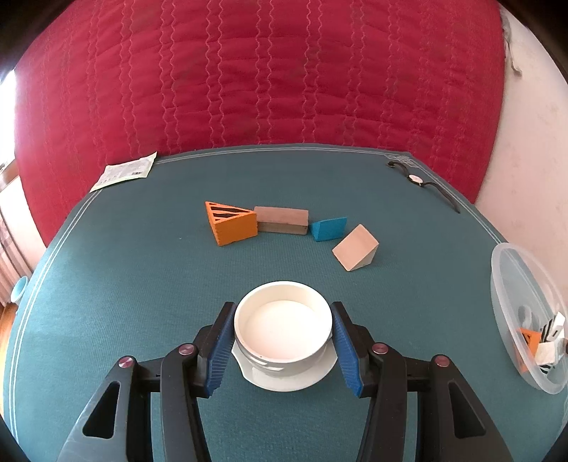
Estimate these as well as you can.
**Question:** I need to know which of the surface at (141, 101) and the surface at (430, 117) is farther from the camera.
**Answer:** surface at (430, 117)

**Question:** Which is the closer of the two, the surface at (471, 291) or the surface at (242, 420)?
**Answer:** surface at (242, 420)

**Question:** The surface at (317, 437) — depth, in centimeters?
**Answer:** 9.7

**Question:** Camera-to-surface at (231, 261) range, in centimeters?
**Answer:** 19.6

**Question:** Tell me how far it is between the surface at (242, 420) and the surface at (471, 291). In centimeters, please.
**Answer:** 25.0

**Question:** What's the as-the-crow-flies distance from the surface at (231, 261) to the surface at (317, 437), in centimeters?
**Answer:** 15.8

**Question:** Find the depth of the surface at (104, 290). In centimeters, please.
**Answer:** 16.0

